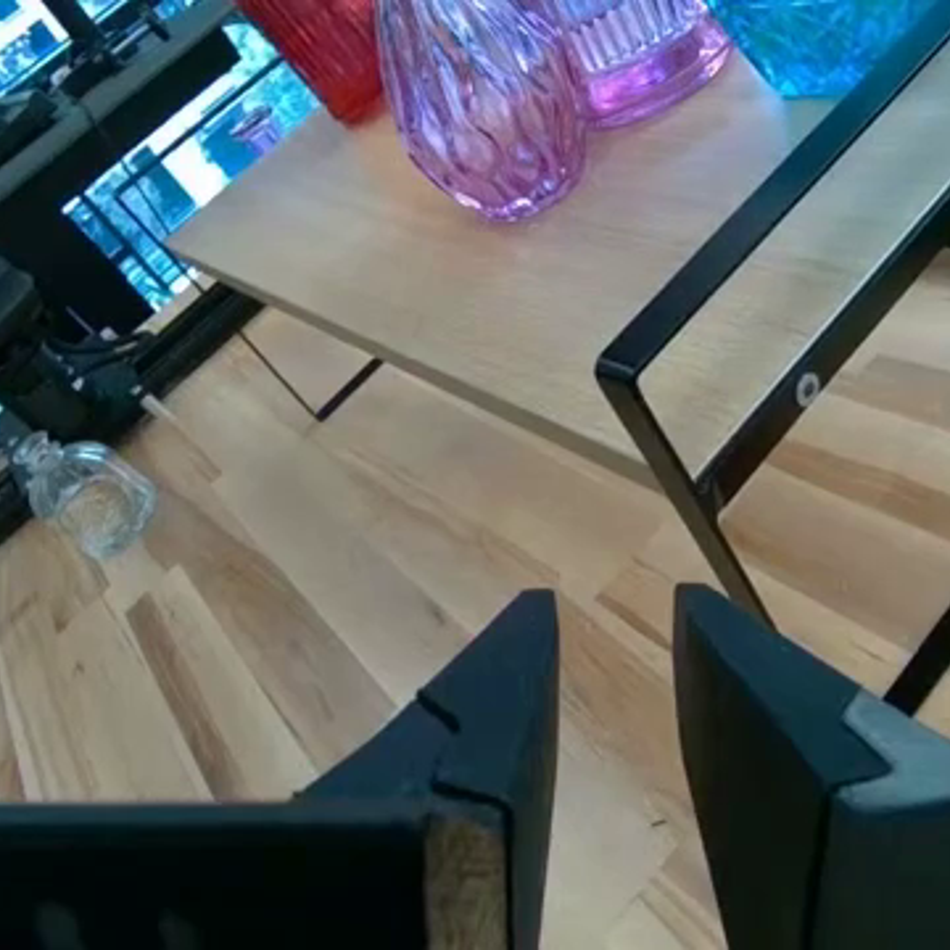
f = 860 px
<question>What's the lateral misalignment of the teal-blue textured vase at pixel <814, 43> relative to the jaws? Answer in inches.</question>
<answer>Right 2.5 in</answer>
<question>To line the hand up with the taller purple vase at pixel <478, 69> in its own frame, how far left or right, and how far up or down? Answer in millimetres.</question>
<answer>Left 27 mm / up 79 mm</answer>
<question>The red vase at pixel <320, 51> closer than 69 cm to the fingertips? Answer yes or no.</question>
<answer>Yes</answer>
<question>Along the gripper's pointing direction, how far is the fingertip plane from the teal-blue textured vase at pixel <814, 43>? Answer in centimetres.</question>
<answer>15.9 cm</answer>
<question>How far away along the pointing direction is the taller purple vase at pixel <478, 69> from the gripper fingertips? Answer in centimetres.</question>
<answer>17.5 cm</answer>
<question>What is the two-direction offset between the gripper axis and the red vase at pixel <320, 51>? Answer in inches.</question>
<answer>Left 4.7 in / up 4.1 in</answer>
